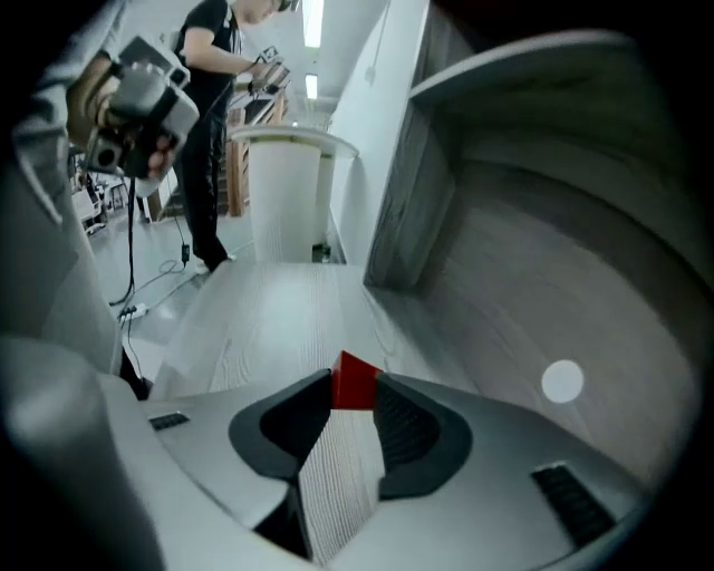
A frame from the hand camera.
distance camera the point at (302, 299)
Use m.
About 0.285 m
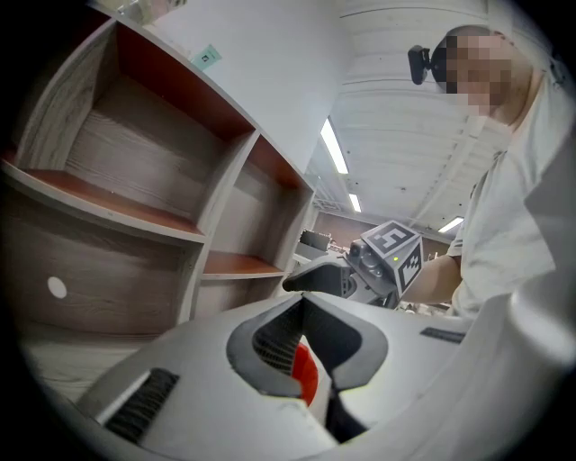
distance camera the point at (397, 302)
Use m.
About 0.140 m
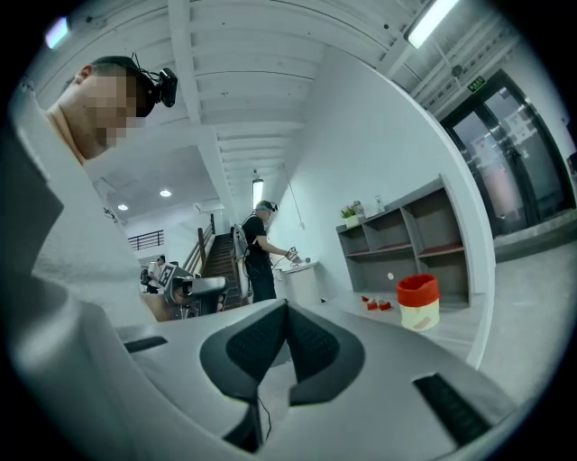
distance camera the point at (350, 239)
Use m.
About 1.183 m
